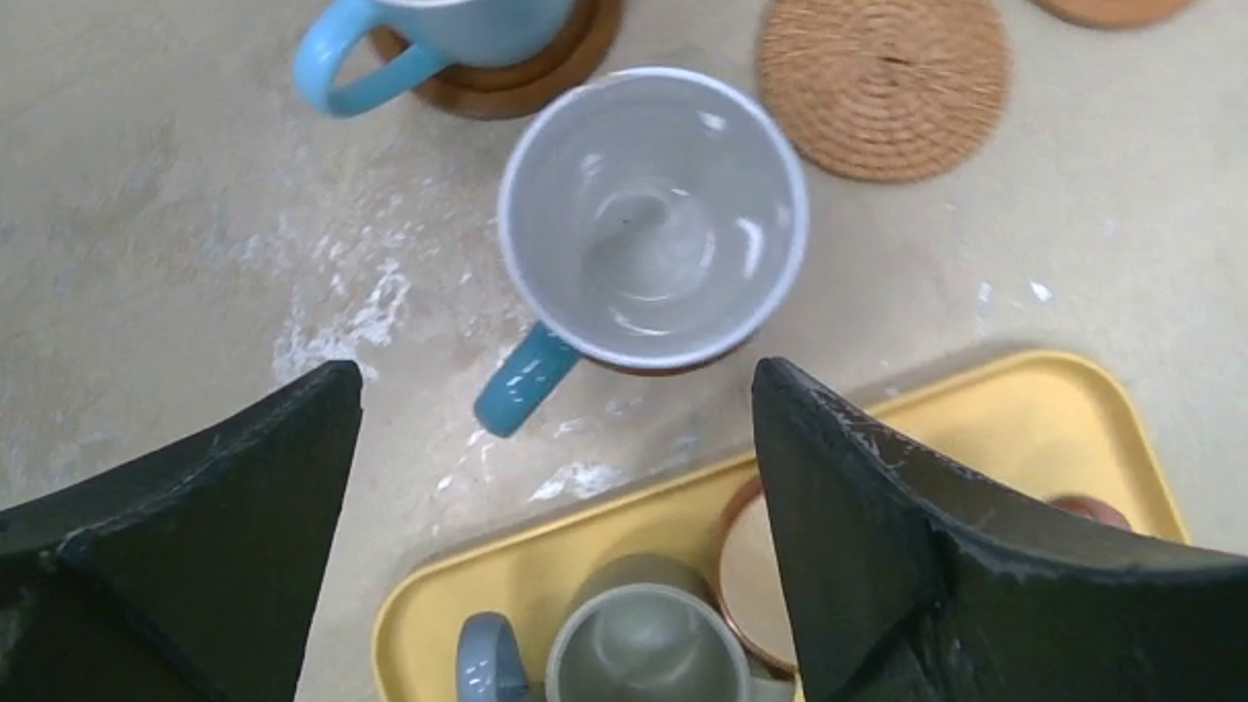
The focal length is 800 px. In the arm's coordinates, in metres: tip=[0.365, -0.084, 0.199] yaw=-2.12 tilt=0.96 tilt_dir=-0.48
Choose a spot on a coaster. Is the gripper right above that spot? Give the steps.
Coaster: pixel (548, 60)
Spot straight below the gripper: (588, 368)
Error right in the image: about -0.027 m
Error up in the image: about 0.121 m
Image right, in the arm's axes = (cos(yaw), sin(yaw)) = (cos(-2.12), sin(-2.12)) = (-0.522, -0.853)
Image up, in the arm's axes = (-sin(yaw), cos(yaw)) = (0.853, -0.522)
Move = error right * image right + error up * image up = -0.027 * (-0.522, -0.853) + 0.121 * (0.853, -0.522) = (0.117, -0.040) m
Target = tip + move = (0.365, -0.084) + (0.117, -0.040) = (0.482, -0.124) m
Distance to move = sqrt(0.117^2 + (-0.040)^2) = 0.124 m
Lined up (within 0.02 m)? 0.124 >= 0.02, so no
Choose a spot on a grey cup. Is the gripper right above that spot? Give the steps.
Grey cup: pixel (651, 659)
Spot straight below the gripper: (588, 368)
Error right in the image: about 0.015 m
Error up in the image: about -0.114 m
Image right, in the arm's axes = (cos(yaw), sin(yaw)) = (cos(-2.12), sin(-2.12)) = (-0.522, -0.853)
Image up, in the arm's axes = (-sin(yaw), cos(yaw)) = (0.853, -0.522)
Move = error right * image right + error up * image up = 0.015 * (-0.522, -0.853) + (-0.114) * (0.853, -0.522) = (-0.105, 0.047) m
Target = tip + move = (0.365, -0.084) + (-0.105, 0.047) = (0.260, -0.037) m
Distance to move = sqrt((-0.105)^2 + 0.047^2) = 0.115 m
Lined up (within 0.02 m)? 0.115 >= 0.02, so no
